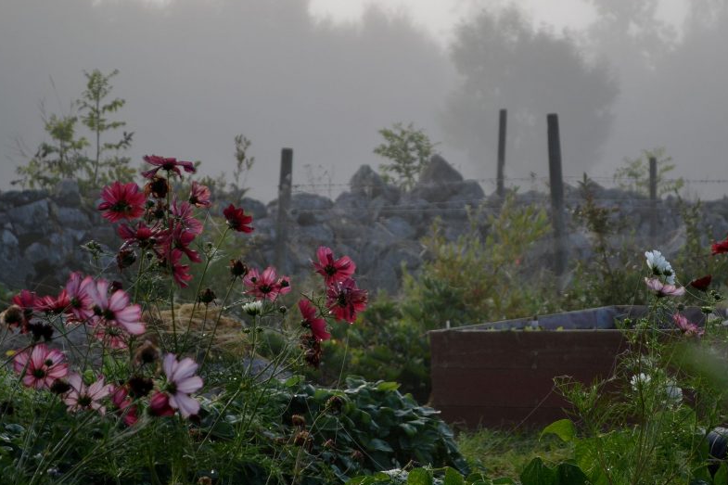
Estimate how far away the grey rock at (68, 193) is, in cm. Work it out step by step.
Opposite edges: (53, 196), (82, 196)
True size ≈ 18.2 cm
Size in pixels = 82 - 53 = 29 px
Focal length ≈ 2320 px
Depth = focal length · true size / size in pixels = 2320 · 18.2 / 29 = 1456.0 cm
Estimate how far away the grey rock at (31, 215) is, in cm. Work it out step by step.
Opposite edges: (9, 214), (49, 214)
True size ≈ 25.0 cm
Size in pixels = 49 - 9 = 40 px
Depth = focal length · true size / size in pixels = 2320 · 25.0 / 40 = 1450.0 cm
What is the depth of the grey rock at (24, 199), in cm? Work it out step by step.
Opposite edges: (1, 196), (48, 196)
True size ≈ 29.9 cm
Size in pixels = 48 - 1 = 47 px
Depth = focal length · true size / size in pixels = 2320 · 29.9 / 47 = 1475.9 cm
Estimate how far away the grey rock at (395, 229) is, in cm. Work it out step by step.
Opposite edges: (382, 219), (415, 237)
True size ≈ 31.3 cm
Size in pixels = √((415 - 382)² + (237 - 219)²) = 38 px
Depth = focal length · true size / size in pixels = 2320 · 31.3 / 38 = 1910.9 cm
